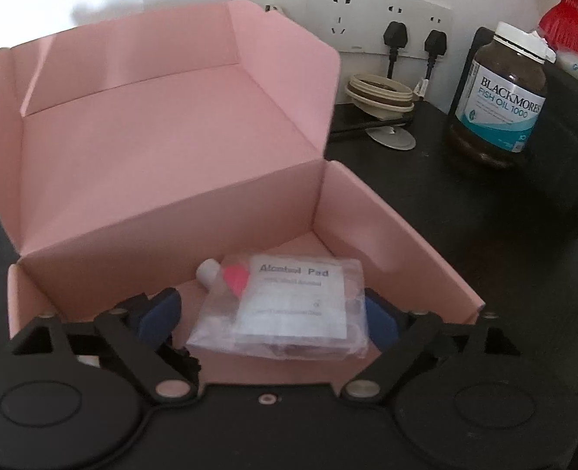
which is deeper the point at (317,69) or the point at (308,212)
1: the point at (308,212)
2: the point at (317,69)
1

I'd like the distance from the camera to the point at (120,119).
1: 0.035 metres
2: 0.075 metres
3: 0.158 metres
3

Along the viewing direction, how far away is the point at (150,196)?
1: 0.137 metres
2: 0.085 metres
1

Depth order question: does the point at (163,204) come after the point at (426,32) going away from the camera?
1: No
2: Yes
1

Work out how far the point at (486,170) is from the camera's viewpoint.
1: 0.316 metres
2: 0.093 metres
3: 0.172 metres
1

